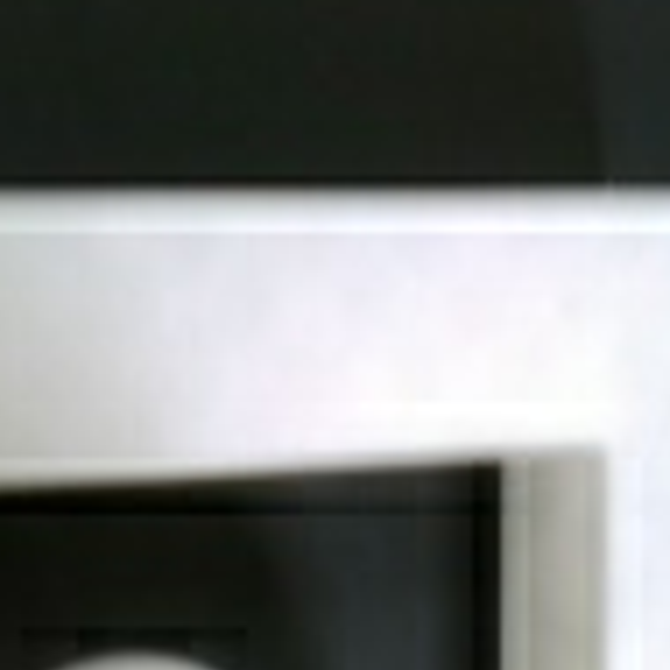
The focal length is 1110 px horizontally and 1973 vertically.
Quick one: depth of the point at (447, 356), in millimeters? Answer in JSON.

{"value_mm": 157}

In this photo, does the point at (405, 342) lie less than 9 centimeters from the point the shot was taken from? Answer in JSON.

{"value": false}

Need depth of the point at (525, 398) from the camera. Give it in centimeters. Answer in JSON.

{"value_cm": 16.2}

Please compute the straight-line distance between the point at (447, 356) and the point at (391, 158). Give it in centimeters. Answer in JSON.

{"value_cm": 3.4}

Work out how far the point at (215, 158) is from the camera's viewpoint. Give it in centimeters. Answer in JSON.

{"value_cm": 17.4}

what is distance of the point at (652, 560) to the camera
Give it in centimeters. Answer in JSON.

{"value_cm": 17.0}

